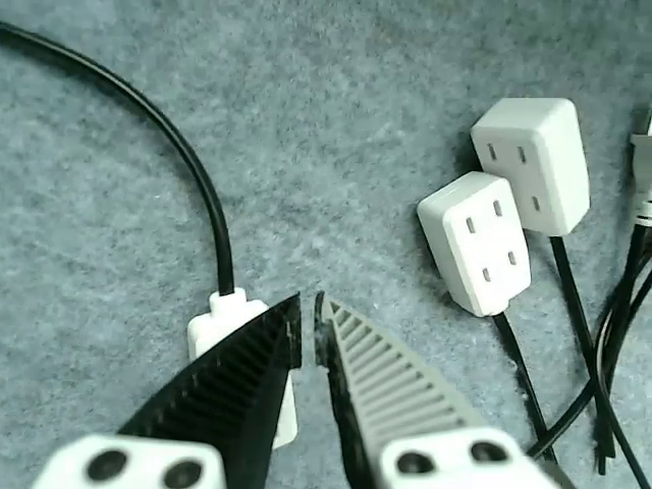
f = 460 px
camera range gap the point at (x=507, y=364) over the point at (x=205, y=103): 5.9 cm
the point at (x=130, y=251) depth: 15.0 cm
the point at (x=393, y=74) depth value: 16.4 cm
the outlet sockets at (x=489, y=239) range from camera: 16.6 cm
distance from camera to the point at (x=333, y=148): 16.3 cm
